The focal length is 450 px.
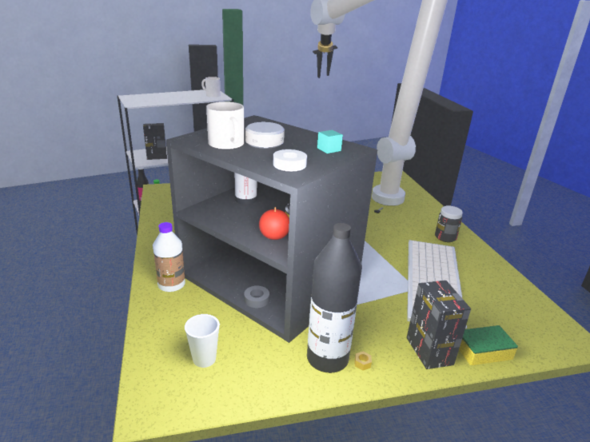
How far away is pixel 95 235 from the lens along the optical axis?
268.2 cm

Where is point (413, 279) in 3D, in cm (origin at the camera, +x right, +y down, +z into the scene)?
(30.6, 15.1, 116.7)

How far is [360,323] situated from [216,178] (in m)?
0.498

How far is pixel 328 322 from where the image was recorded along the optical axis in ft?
2.753

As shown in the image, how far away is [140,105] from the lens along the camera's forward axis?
6.713 ft

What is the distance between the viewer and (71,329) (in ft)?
6.502

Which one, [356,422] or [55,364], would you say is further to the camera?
[55,364]

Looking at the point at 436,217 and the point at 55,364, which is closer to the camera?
the point at 436,217

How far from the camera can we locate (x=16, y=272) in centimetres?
232.2

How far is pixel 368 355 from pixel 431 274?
361 mm

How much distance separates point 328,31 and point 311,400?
1318 millimetres

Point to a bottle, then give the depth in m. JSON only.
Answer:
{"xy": [169, 259], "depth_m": 1.056}

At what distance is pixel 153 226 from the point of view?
4.503 feet

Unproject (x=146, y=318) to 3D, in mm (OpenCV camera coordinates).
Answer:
(-336, 221, 1013)

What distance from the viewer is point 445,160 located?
2.380 meters

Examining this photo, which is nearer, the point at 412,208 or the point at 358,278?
the point at 358,278

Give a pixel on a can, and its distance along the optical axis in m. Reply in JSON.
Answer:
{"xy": [265, 135], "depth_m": 0.949}

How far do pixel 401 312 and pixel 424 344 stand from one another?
159 millimetres

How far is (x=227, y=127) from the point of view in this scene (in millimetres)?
934
